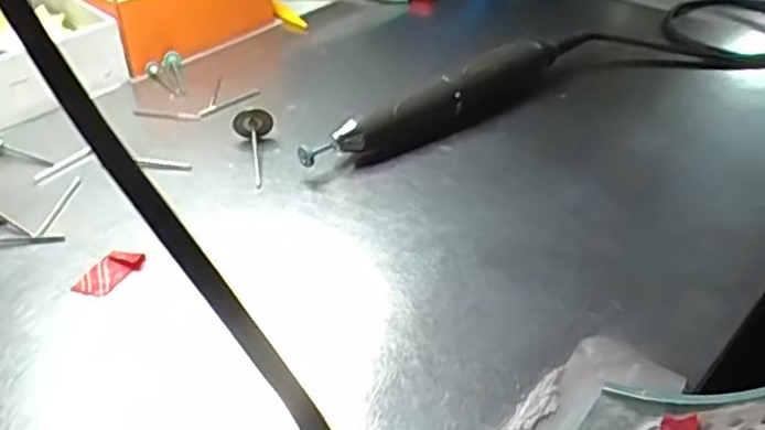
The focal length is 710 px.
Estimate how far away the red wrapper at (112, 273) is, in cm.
30.8
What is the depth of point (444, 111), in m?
0.38
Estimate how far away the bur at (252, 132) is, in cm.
37.4
